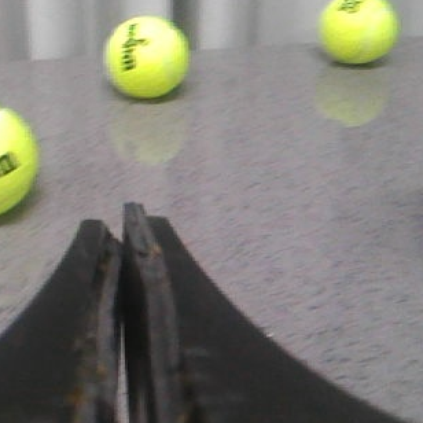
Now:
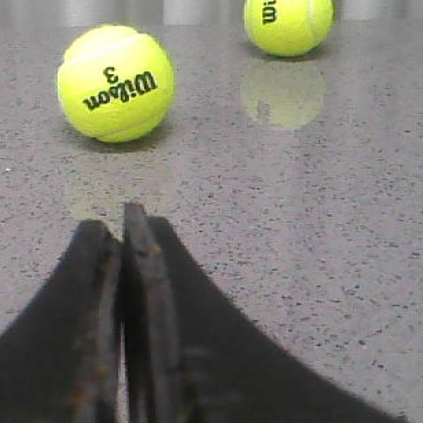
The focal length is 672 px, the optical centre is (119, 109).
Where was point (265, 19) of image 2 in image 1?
[124, 67]
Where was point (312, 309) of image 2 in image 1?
hidden
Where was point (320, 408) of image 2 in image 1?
on the gripper
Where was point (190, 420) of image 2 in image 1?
on the gripper
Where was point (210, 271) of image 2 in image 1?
hidden
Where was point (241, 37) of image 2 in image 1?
[105, 74]
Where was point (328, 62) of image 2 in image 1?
[187, 102]
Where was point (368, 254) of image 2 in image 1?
hidden
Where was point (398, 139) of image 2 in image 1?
[248, 192]
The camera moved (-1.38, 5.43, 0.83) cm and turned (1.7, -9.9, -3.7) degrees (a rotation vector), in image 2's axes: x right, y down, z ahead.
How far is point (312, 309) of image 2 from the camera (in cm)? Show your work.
In image 1: hidden, so can't triangulate
Estimated depth ≈ 25.3 cm
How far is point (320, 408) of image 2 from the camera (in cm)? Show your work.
In image 1: it moves with the camera, so can't triangulate
Estimated depth ≈ 6.4 cm
